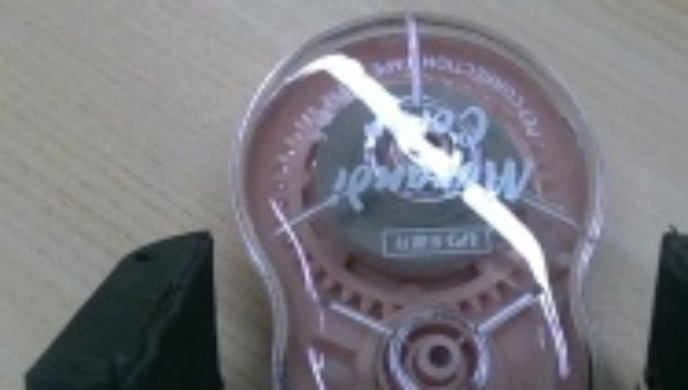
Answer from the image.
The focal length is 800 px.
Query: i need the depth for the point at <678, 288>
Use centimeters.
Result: 8
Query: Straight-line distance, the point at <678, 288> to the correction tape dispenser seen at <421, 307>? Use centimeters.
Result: 3
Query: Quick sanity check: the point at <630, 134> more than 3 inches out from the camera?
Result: Yes.
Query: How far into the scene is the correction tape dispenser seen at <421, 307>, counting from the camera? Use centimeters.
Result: 9
